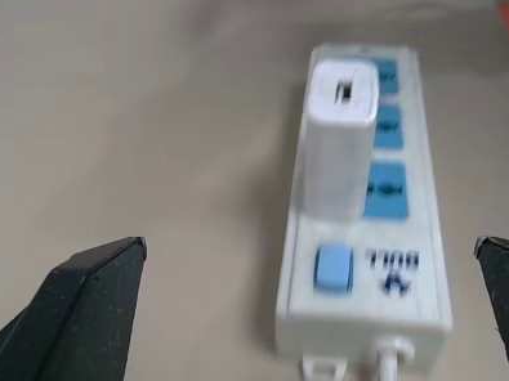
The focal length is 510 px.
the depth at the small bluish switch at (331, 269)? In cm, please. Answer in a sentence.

The distance from the camera to the small bluish switch at (331, 269) is 15.4 cm.

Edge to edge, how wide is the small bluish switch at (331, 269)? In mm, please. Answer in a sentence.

From the image, the width of the small bluish switch at (331, 269) is estimated at 11 mm.

